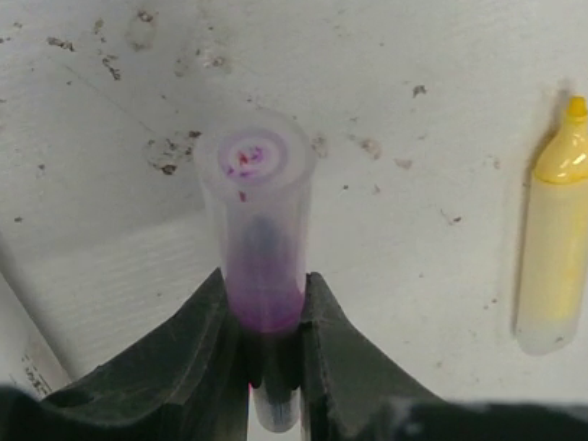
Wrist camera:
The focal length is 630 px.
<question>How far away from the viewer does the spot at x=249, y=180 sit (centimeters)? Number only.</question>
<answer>7.9</answer>
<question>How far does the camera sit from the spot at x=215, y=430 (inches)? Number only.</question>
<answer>3.5</answer>
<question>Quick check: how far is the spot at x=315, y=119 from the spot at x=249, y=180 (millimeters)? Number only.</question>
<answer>91</answer>
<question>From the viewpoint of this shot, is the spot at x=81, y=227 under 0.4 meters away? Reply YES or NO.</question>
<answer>YES</answer>
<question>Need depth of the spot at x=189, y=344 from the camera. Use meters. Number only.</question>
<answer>0.095</answer>
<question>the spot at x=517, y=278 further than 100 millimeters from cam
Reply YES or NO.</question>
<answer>YES</answer>
